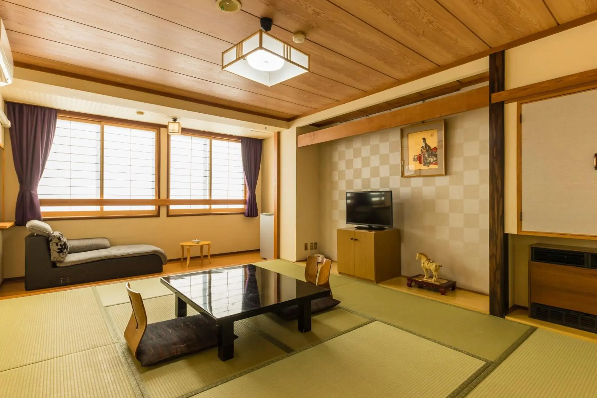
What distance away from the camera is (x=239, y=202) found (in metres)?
6.92

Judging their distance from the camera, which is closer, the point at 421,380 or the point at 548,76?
the point at 421,380

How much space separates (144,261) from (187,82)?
9.12 ft

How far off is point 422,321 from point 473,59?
2668 mm

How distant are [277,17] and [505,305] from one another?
11.2ft

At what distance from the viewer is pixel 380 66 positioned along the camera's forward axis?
337 centimetres

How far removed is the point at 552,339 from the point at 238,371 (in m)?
2.50

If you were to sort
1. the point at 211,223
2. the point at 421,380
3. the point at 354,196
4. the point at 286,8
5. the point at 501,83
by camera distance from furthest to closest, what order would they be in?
the point at 211,223
the point at 354,196
the point at 501,83
the point at 286,8
the point at 421,380

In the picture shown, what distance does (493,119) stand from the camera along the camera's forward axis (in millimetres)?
2994

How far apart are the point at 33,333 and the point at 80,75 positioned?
274 cm

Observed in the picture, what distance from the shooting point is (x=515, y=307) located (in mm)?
3167

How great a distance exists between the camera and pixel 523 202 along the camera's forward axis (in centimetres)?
283

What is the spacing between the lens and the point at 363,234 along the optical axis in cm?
433

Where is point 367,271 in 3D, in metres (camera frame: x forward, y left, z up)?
(4.22, -0.96, -1.02)

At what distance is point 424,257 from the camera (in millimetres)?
3947

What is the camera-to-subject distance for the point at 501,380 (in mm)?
1866

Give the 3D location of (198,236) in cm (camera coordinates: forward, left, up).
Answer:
(628, 205, -77)

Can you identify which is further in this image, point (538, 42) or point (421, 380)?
point (538, 42)

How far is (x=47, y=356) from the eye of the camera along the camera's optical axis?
2.23 meters

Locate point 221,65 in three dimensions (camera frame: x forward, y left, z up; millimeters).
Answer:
(3351, 834, 1441)

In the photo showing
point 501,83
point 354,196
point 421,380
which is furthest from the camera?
point 354,196

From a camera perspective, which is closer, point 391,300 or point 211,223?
point 391,300

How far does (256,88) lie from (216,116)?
1.03 metres
